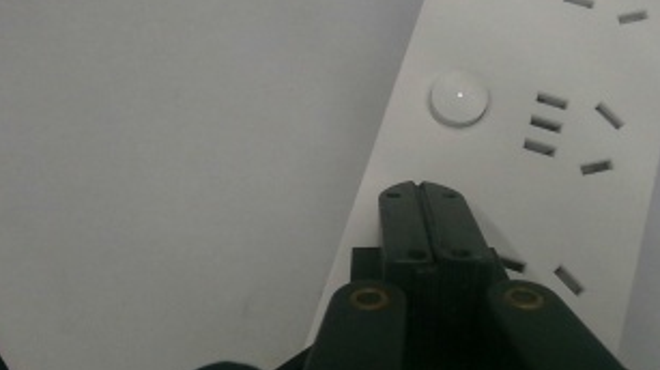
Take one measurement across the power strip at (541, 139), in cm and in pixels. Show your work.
True size ≈ 6.5 cm
Endpoints: (388, 107), (657, 164)
Size in the image = √((657 − 388)² + (164 − 107)²) = 275 px
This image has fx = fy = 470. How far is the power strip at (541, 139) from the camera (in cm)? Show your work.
Distance from the camera = focal length × true size ÷ size in the image = 470 × 6.5 ÷ 275 = 11.1 cm
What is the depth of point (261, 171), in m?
0.146
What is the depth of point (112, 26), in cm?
15.8
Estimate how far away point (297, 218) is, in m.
0.142
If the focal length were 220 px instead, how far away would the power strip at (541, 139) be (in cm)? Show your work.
Distance from the camera = focal length × true size ÷ size in the image = 220 × 6.5 ÷ 275 = 5.2 cm
